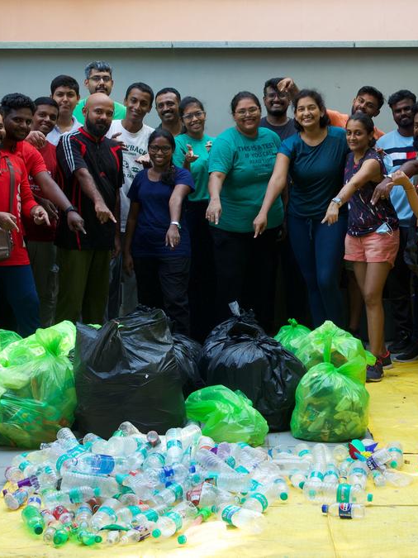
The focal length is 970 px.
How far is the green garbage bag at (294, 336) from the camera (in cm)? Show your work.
Opposite edges: (302, 324), (284, 346)
Actual size ≈ 18.9 cm
Size in the image = √((302 - 284)² + (346 - 324)²) = 28 px
Depth = focal length · actual size / size in the image = 970 · 18.9 / 28 = 654.8 cm
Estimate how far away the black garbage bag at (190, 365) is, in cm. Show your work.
Opposite edges: (174, 333), (186, 397)
Actual size ≈ 37.4 cm
Size in the image = √((186 - 174)² + (397 - 333)²) = 65 px
Depth = focal length · actual size / size in the image = 970 · 37.4 / 65 = 558.1 cm
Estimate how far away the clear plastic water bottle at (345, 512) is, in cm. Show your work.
Opposite edges: (321, 509), (365, 511)
Actual size ≈ 18.2 cm
Size in the image = √((365 - 321)² + (511 - 509)²) = 44 px
Depth = focal length · actual size / size in the image = 970 · 18.2 / 44 = 401.2 cm
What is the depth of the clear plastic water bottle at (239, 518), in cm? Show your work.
Opposite edges: (219, 513), (262, 524)
Actual size ≈ 18.1 cm
Size in the image = √((262 - 219)² + (524 - 513)²) = 44 px
Depth = focal length · actual size / size in the image = 970 · 18.1 / 44 = 399.0 cm
